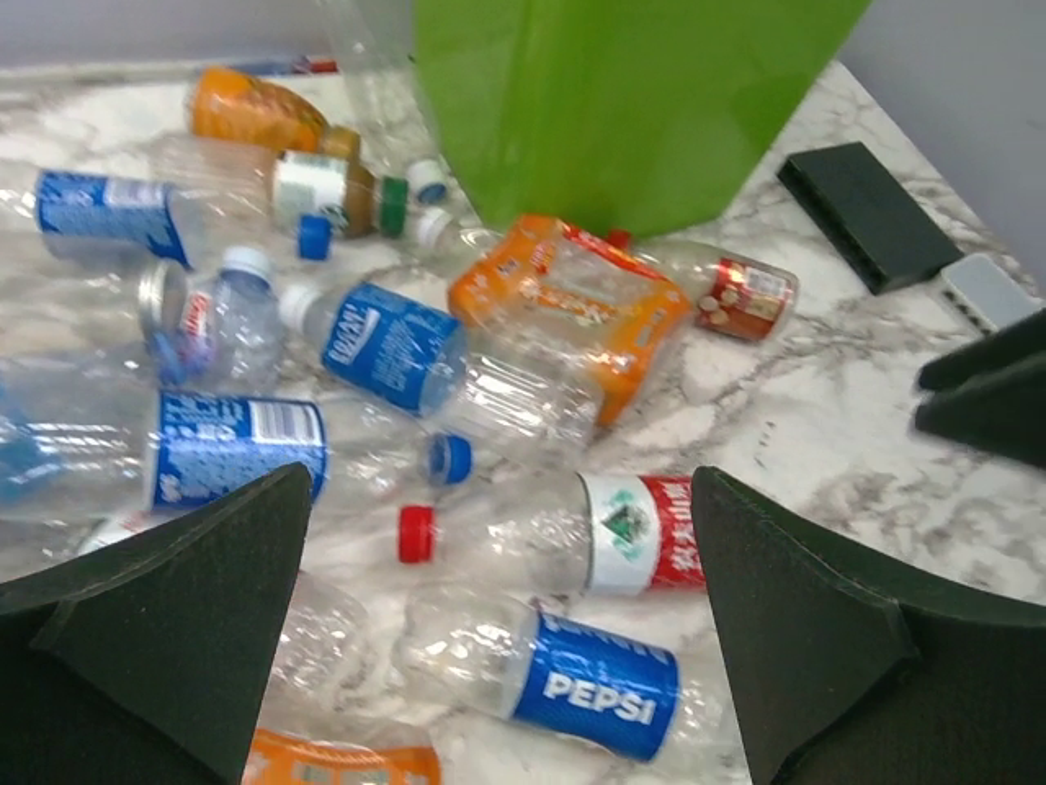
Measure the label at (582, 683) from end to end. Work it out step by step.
Physical span ≈ 7.3 cm
Opposite edges: (530, 668), (672, 711)
Apparent span = sqrt((672 - 530)^2 + (711 - 668)^2) = 148 px
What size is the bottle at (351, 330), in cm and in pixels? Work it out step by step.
Physical span ≈ 12.7 cm
Opposite edges: (282, 301), (461, 377)
Apparent span = sqrt((461 - 282)^2 + (377 - 301)^2) = 194 px
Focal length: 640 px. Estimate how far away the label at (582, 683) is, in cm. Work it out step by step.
Distance = focal length * physical span / apparent span = 640 * 7.3 / 148 = 31.6 cm
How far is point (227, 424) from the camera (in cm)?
29.9
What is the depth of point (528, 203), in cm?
45.5
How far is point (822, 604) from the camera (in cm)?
8.4
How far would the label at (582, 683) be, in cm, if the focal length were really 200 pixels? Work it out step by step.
Distance = focal length * physical span / apparent span = 200 * 7.3 / 148 = 9.9 cm
